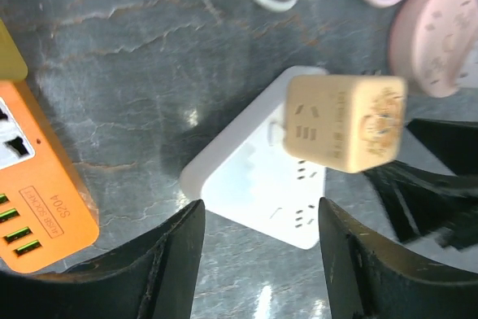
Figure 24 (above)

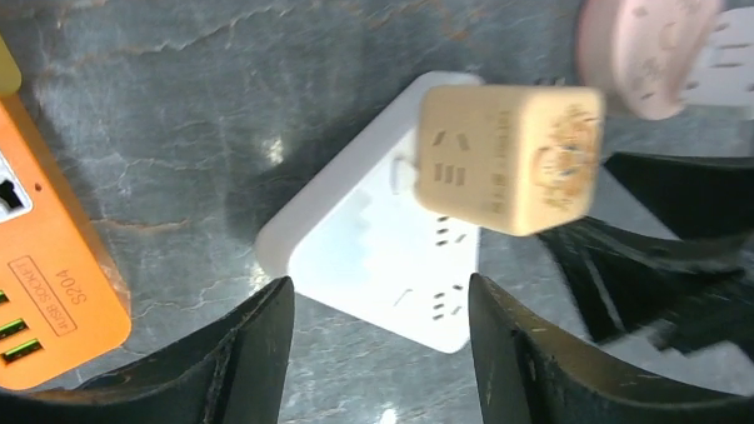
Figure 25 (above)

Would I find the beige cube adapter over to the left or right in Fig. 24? right
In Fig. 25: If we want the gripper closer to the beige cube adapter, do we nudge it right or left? right
